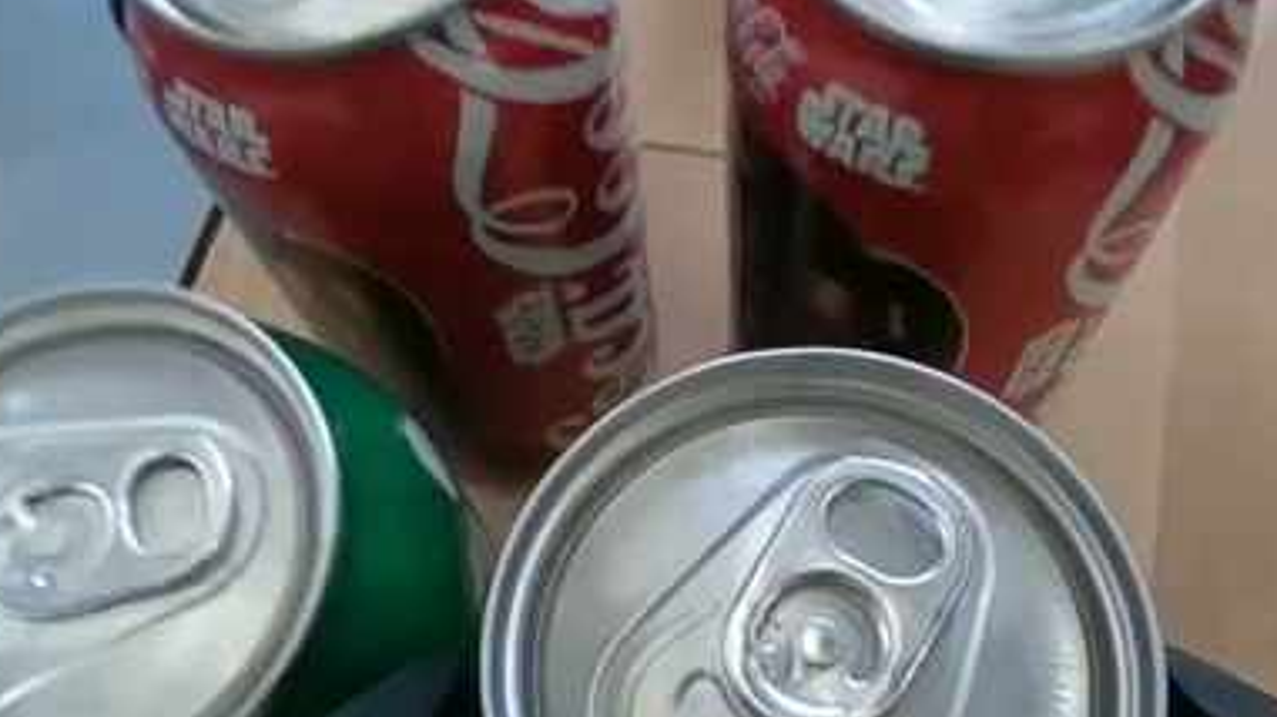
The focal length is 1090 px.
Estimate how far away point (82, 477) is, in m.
0.101
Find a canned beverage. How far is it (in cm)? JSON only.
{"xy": [993, 35], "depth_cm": 11.5}
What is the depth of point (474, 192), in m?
0.138
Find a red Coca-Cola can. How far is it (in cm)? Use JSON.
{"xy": [373, 35], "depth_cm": 12.1}
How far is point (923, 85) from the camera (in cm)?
11.8
